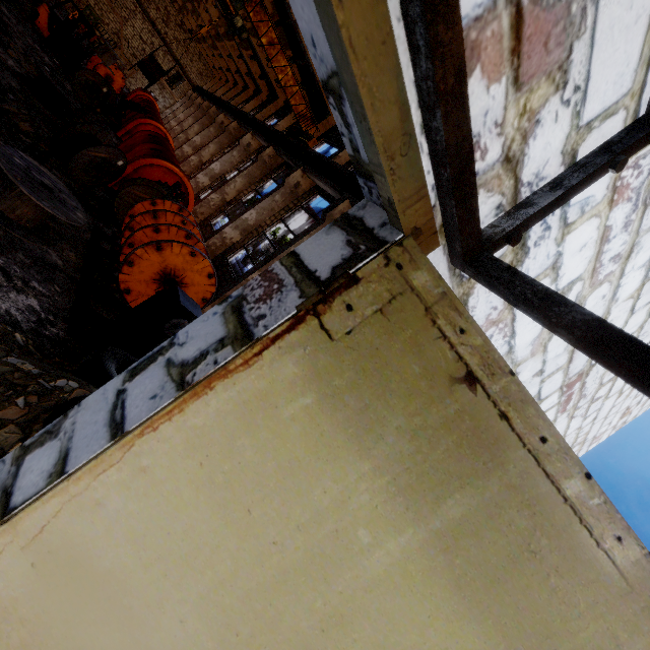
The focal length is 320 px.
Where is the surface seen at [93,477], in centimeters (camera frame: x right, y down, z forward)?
(-72, 47, 101)

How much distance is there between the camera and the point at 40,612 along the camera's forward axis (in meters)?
0.99

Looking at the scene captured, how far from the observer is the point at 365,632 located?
94cm

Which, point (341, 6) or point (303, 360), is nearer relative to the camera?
point (341, 6)

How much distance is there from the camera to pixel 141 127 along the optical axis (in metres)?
17.7

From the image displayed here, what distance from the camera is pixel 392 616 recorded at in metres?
0.94

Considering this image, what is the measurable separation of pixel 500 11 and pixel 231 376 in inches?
45.6

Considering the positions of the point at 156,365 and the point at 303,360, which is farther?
the point at 156,365

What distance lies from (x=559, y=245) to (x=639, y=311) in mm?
1633

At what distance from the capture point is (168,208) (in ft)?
28.4

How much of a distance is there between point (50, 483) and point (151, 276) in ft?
21.7

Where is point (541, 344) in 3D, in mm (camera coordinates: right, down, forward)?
(1359, 124, 2037)

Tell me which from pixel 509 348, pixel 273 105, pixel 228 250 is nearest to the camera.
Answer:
pixel 509 348

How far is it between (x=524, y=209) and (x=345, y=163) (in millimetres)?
15432

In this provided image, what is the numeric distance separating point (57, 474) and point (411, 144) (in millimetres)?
1497

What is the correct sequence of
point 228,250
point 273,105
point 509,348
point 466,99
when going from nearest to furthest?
point 466,99 → point 509,348 → point 228,250 → point 273,105

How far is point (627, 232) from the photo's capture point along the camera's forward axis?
163 centimetres

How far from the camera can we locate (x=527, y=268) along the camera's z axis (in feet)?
4.78

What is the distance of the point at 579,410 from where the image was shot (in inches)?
140

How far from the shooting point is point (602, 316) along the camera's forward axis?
2176mm

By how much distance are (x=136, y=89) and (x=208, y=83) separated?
13.9 m

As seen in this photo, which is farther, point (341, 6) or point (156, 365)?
point (156, 365)

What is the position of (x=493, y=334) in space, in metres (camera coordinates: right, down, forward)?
(0.88, 0.05, 1.69)
